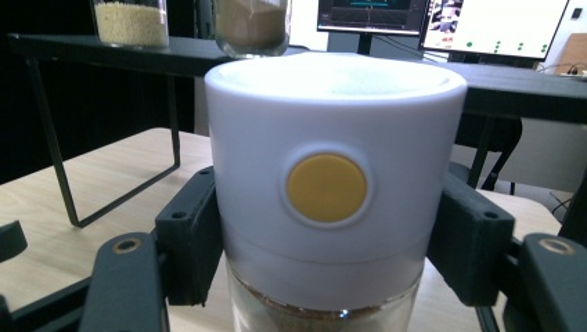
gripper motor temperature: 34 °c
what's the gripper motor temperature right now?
the gripper motor is at 34 °c.

How far is the point at (335,172) from where the picture was taken (cm)? Roughly is fine. Tell me briefly.
Approximately 5 cm.

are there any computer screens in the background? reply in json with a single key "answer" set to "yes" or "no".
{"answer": "yes"}

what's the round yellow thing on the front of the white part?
a yellow button or dot

Estimate depth: pixel (472,184). Measure in cm. Roughly is fine. Tell me briefly.
The camera is 39 cm from pixel (472,184).

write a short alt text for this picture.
a robot gripper holds an upright container in front of a dark shelf on a light wooden table.

